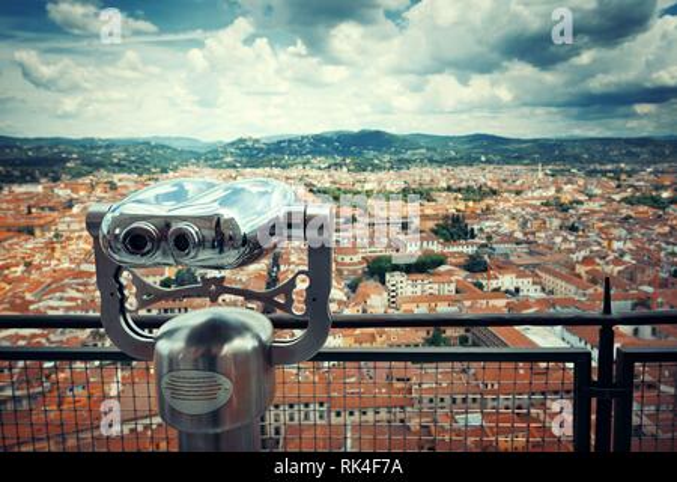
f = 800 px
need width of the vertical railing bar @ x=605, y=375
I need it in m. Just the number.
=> 0.04
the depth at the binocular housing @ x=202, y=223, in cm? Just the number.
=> 175
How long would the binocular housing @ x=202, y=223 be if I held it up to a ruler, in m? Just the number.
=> 0.46
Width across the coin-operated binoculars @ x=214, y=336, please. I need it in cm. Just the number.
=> 54
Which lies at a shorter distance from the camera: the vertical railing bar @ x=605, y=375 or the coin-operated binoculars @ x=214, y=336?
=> coin-operated binoculars
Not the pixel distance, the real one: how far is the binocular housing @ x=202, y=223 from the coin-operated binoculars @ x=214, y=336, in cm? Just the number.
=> 29
